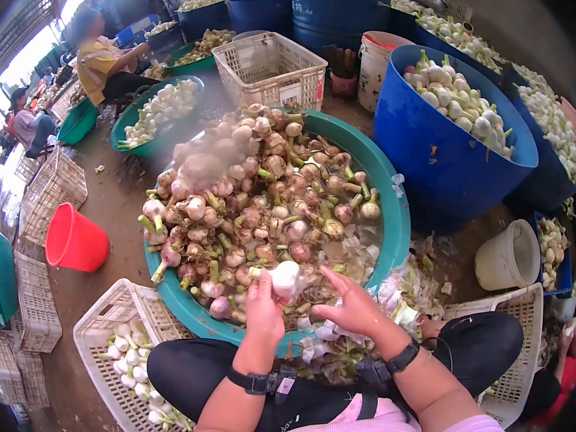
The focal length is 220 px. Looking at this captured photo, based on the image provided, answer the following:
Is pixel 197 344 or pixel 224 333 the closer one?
pixel 197 344

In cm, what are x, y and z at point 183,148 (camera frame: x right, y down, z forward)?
(-29.1, -19.1, 54.9)

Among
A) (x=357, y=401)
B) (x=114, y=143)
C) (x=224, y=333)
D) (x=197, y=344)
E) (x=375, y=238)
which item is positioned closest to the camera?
(x=357, y=401)

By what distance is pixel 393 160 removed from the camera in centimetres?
66.2

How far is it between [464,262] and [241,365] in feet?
2.885

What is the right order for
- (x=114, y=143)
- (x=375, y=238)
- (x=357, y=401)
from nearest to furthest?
(x=357, y=401), (x=375, y=238), (x=114, y=143)

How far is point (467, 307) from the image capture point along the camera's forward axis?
0.493 metres

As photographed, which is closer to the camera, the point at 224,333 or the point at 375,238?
the point at 224,333

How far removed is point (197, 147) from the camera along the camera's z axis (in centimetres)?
54.0

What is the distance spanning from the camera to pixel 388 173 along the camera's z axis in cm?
58.7

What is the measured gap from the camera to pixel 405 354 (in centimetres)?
25.0

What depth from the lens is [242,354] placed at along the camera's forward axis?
27.7cm

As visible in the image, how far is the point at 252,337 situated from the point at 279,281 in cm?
9.9

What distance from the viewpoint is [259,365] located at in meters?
0.276

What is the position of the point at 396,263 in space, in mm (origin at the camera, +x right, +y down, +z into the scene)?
(271, 118, 498)

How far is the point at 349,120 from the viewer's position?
975 millimetres

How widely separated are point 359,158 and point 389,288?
41.1 cm

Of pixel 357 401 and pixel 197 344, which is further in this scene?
pixel 197 344

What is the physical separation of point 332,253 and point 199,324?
383 millimetres

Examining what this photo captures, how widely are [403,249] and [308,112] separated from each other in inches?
21.05

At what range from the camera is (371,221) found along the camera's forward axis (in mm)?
616

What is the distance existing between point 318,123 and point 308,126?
44 millimetres

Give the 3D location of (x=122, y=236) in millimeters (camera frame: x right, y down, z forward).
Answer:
(-734, 89, 777)
